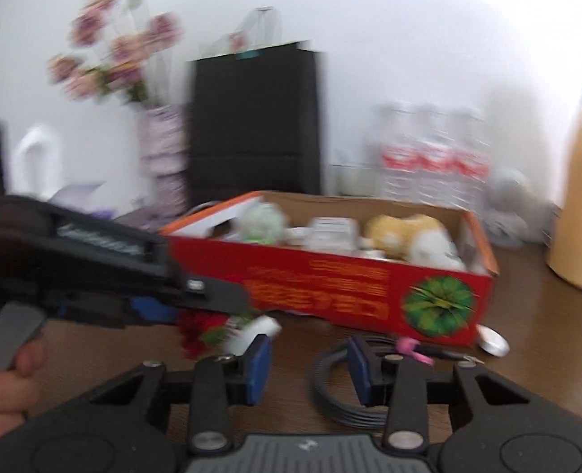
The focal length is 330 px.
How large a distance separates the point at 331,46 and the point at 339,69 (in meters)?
0.053

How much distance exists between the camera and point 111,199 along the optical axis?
90.8cm

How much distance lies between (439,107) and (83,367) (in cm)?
62.5

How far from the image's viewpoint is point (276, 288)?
304mm

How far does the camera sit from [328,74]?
58.6 centimetres

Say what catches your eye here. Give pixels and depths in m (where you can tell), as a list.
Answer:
- brown table (555,344): 0.232 m
- coiled black cable (344,402)
- rose (200,329): 0.176 m

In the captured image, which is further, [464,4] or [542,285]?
[464,4]

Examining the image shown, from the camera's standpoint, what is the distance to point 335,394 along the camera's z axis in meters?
0.214

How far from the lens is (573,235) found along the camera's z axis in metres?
0.334

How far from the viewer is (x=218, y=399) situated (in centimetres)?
7.1

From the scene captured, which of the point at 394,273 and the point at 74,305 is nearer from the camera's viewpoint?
the point at 74,305

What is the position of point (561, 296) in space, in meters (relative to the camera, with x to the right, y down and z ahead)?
(0.337, 0.068, 0.311)

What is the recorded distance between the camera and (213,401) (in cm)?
6.9

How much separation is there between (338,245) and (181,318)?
0.881ft

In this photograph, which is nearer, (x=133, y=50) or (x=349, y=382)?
(x=349, y=382)

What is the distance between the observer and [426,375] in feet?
0.272

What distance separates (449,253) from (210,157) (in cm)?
45.6

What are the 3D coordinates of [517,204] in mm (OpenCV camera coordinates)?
(375, -61, 462)
